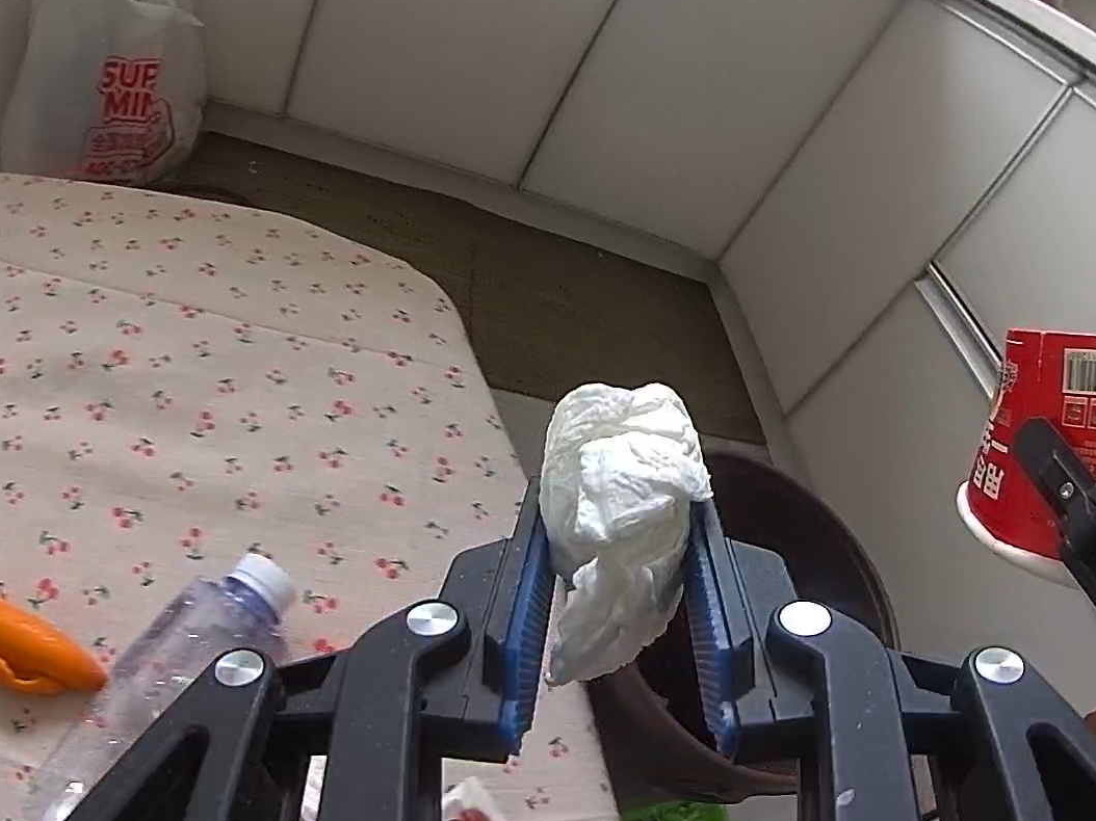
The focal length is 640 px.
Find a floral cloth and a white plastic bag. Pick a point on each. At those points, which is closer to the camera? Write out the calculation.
Floral cloth: pixel (68, 397), depth ≈ 26.8 cm
White plastic bag: pixel (622, 477), depth ≈ 10.5 cm
Compare the depths: 10.5 < 26.8
Answer: white plastic bag
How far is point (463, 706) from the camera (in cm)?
6.5
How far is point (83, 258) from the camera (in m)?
0.329
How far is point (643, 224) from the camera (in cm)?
111.1
